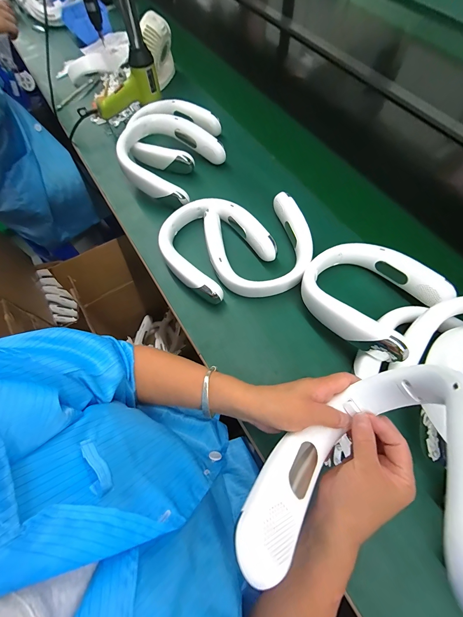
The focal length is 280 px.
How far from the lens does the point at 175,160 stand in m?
0.621

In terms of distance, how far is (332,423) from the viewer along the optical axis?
0.299m

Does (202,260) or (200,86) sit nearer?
(202,260)

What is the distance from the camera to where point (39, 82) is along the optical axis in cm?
81.4

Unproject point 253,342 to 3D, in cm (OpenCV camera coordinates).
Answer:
(4.2, 6.3, 51.5)

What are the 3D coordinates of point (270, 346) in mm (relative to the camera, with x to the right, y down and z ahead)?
(71, 70, 511)

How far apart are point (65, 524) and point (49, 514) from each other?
0.47 inches

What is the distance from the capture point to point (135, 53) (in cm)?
60.5

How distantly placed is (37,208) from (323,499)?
109.8 cm

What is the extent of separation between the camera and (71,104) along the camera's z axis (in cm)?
74.8

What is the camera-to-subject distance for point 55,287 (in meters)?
1.060

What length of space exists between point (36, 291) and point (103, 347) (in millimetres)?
896

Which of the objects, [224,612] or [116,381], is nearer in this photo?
[224,612]

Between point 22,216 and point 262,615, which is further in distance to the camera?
point 22,216

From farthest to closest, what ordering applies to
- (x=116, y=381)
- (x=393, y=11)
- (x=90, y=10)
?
(x=393, y=11) → (x=90, y=10) → (x=116, y=381)

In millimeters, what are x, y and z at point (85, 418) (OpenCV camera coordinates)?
(-126, 95, 239)

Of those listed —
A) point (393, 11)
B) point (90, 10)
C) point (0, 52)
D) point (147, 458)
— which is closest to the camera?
point (147, 458)

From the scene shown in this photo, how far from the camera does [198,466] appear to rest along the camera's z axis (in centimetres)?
32.2

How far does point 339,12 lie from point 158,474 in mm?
2040

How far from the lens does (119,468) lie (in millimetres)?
239

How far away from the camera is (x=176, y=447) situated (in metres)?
0.317

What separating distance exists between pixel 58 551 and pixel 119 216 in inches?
23.15

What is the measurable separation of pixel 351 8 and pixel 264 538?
81.14 inches
